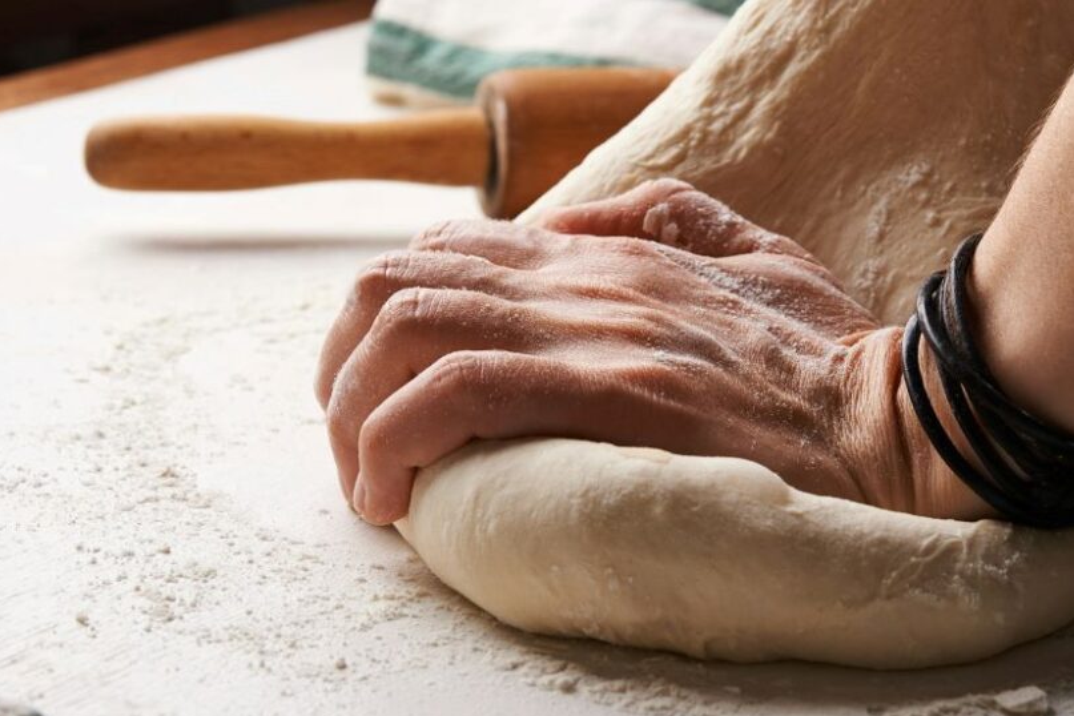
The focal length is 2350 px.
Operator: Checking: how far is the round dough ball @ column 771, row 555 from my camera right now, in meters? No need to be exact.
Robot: 0.50 meters.
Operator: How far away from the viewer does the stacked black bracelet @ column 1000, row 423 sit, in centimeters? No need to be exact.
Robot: 51 centimeters.
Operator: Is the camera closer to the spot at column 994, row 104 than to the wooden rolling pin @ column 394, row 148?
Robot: Yes.
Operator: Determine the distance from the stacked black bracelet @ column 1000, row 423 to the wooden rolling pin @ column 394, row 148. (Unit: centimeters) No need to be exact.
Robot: 39 centimeters.
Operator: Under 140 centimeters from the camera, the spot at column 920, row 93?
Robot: Yes.
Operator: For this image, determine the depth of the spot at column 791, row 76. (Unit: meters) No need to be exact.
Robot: 0.65 meters.
